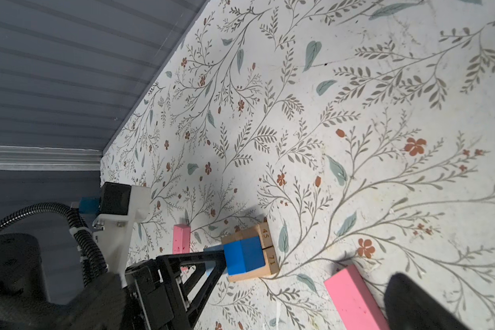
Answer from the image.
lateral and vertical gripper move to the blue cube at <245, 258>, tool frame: 0.3 inches left, 5.7 inches down
